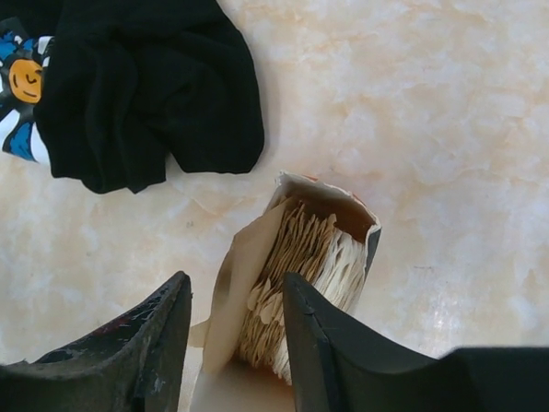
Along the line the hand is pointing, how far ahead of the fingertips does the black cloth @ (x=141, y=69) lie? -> 18.8 cm
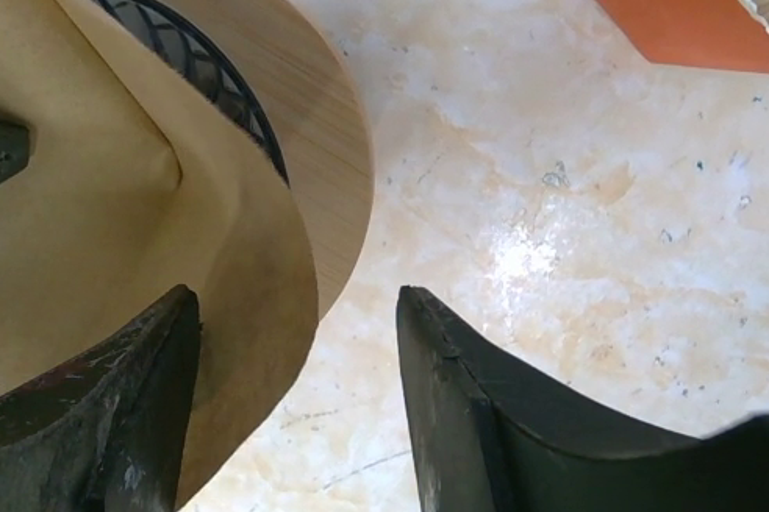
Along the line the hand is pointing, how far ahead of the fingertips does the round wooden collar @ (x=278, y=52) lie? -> 5.9 cm
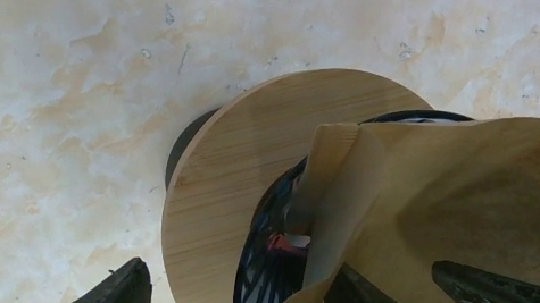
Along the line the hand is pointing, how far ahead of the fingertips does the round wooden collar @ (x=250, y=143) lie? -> 4.1 cm
